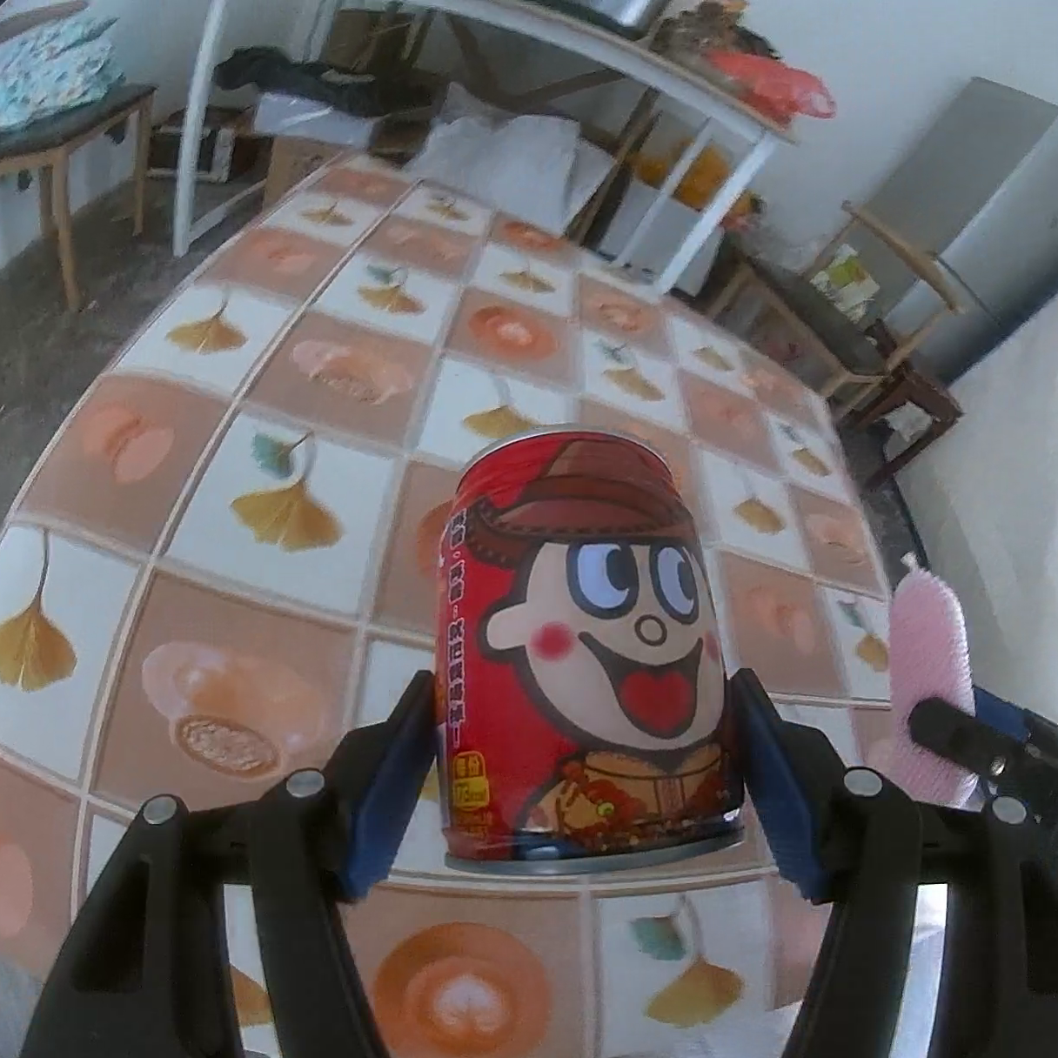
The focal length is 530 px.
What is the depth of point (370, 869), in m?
0.069
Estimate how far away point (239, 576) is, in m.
0.187
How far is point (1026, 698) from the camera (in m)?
1.105
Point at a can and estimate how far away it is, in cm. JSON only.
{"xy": [585, 655], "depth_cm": 9.3}
